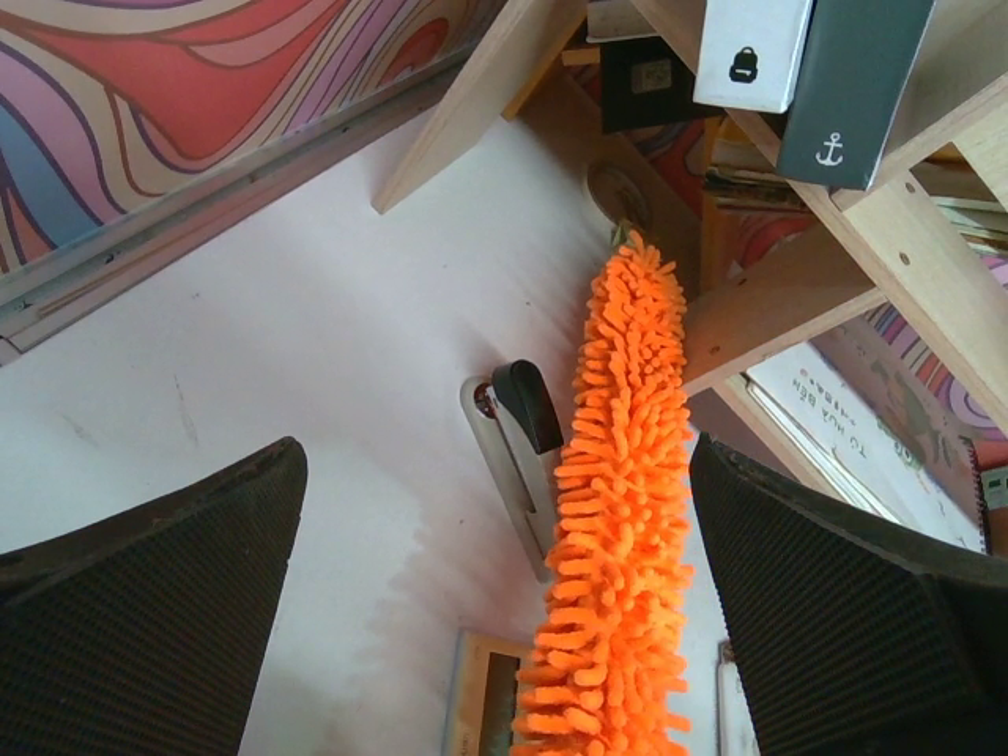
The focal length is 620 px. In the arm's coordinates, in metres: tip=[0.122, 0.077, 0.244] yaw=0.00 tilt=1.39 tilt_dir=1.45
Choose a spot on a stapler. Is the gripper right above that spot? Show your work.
Stapler: pixel (509, 408)
Spot straight below the gripper: (253, 587)
Error right in the image: about 0.136 m
Error up in the image: about 0.123 m
Image right, in the arm's axes = (cos(yaw), sin(yaw)) = (cos(0.00), sin(0.00)) = (1.000, 0.000)
Image up, in the arm's axes = (-sin(yaw), cos(yaw)) = (0.000, 1.000)
Move = error right * image right + error up * image up = 0.136 * (1.000, 0.000) + 0.123 * (0.000, 1.000) = (0.136, 0.123) m
Goal = tip + move = (0.122, 0.077) + (0.136, 0.123) = (0.258, 0.200) m
Distance to move = sqrt(0.136^2 + 0.123^2) = 0.183 m
Lined up (within 0.02 m)? 0.183 >= 0.02, so no
